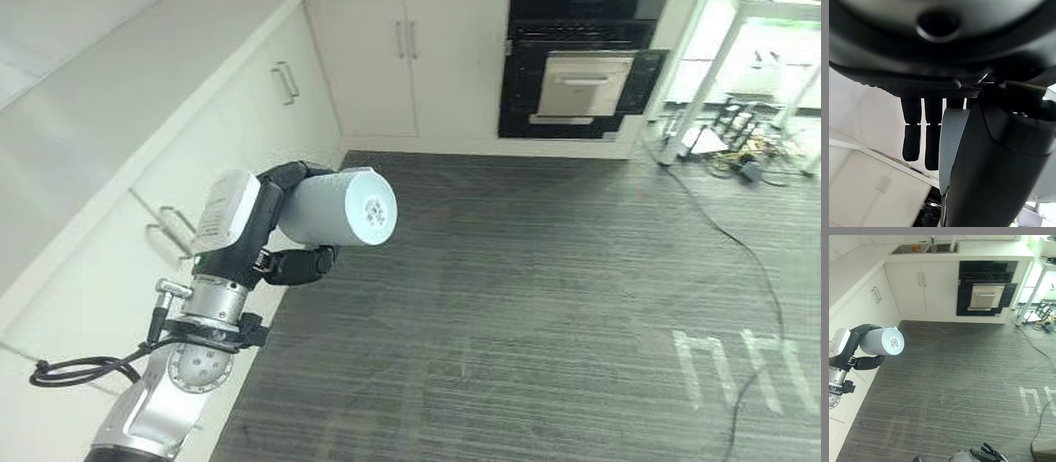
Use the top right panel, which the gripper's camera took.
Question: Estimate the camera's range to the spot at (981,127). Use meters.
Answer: Approx. 0.071 meters.

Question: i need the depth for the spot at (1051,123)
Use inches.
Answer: Approx. 2.4 inches.

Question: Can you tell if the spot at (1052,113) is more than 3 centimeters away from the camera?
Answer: Yes.

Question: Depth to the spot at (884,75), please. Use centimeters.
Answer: Approx. 6.9 centimeters.

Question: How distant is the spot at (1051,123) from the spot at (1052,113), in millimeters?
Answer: Approx. 11 millimeters.

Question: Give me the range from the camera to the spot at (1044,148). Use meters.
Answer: Approx. 0.062 meters.

